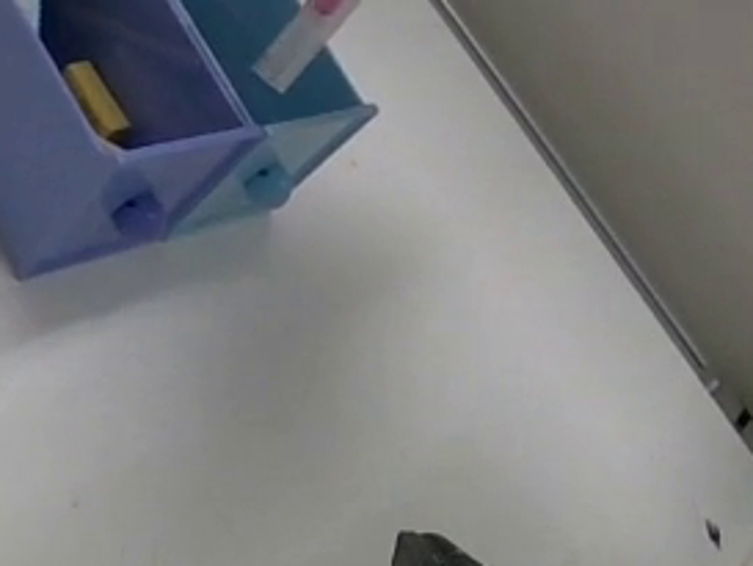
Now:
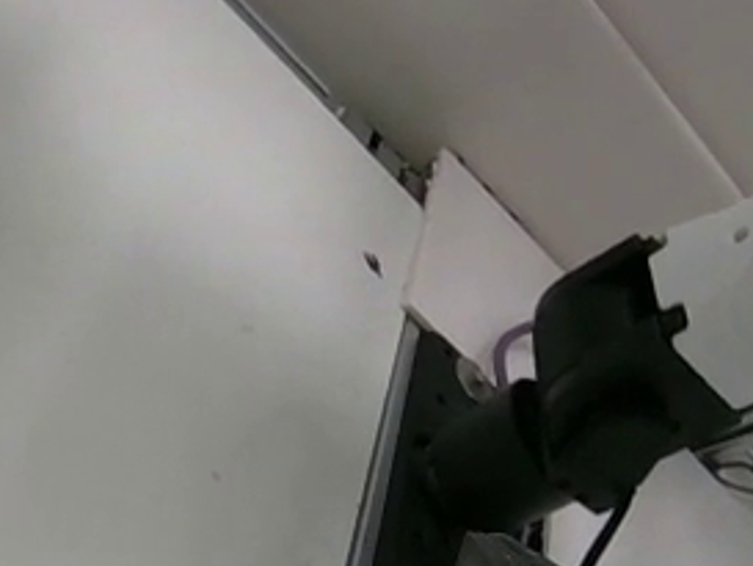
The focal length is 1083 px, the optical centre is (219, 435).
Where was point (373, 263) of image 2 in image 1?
[714, 534]
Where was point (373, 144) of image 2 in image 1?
[741, 422]
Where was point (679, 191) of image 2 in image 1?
out of view
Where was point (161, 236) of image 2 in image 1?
[512, 460]
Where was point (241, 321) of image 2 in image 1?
[568, 555]
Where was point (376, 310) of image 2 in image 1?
out of view
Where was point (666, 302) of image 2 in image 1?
out of view
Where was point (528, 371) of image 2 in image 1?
out of view
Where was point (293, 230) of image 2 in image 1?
[640, 484]
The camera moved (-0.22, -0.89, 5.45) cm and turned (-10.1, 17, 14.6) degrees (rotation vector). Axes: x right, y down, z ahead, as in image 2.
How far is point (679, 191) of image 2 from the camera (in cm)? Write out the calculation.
In image 1: out of view, so can't triangulate
Estimated depth ≈ 71.1 cm
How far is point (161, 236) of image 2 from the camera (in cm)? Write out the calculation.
In image 1: (512, 460)
Lens distortion: small
Corrected for the turn = (512, 460) rotated by (10.1, -17, -14.6) degrees = (161, 238)
Shift in y = 238 - 236 = 2 px, too small to triangulate
Estimated depth ≈ 47.4 cm
